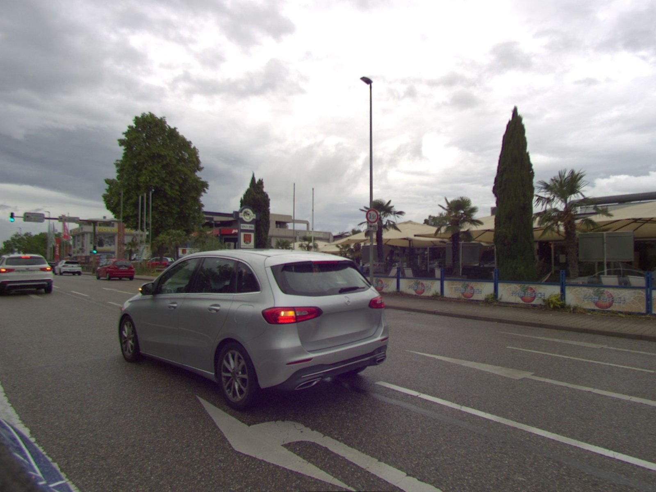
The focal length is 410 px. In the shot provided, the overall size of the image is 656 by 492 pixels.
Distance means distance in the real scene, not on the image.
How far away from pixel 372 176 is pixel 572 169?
7232 mm

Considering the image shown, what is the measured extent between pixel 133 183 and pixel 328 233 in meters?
32.9

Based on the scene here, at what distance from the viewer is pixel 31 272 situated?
54.2 feet

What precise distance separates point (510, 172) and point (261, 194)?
758 inches

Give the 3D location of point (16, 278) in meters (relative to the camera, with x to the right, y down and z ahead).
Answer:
(-11.87, 1.20, 16.25)

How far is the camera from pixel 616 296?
1044 centimetres

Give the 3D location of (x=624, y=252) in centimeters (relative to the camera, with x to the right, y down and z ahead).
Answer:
(923, 21, 1228)

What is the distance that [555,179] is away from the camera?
1257 cm

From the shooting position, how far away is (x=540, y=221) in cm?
1302

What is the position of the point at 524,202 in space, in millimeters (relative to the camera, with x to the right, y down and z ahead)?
(6727, -1441, 13678)

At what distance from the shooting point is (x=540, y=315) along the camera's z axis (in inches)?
419

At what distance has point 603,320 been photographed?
9856 mm

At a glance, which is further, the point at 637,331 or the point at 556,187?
the point at 556,187

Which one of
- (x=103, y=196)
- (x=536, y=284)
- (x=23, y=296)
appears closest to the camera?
(x=536, y=284)

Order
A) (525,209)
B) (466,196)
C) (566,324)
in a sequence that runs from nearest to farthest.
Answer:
(566,324) → (525,209) → (466,196)

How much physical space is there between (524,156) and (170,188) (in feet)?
141

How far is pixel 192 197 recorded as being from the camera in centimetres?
4946

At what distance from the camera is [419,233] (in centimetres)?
2125

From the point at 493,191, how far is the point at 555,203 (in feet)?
7.48

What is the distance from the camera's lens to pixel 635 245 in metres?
12.2

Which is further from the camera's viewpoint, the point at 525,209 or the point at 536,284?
the point at 525,209

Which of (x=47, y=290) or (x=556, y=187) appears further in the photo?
(x=47, y=290)

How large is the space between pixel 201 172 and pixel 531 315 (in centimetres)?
4814
